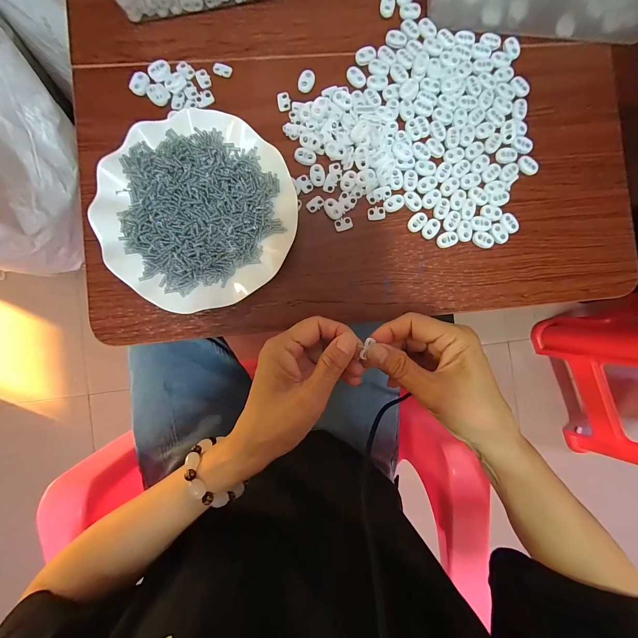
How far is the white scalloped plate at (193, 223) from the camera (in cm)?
27.7
